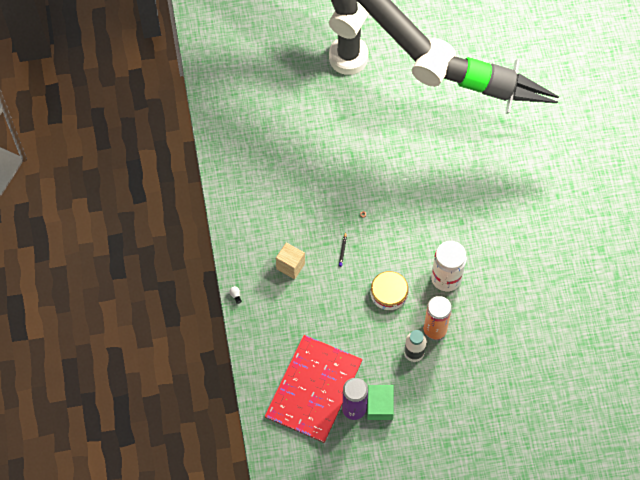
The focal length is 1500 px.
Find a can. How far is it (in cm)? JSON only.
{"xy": [354, 398], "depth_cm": 315.3}
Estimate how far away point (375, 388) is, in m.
3.262
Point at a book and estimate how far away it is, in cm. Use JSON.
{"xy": [313, 388], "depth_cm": 329.0}
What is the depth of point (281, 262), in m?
3.368
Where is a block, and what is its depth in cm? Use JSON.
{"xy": [380, 402], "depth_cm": 324.8}
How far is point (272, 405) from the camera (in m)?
3.274
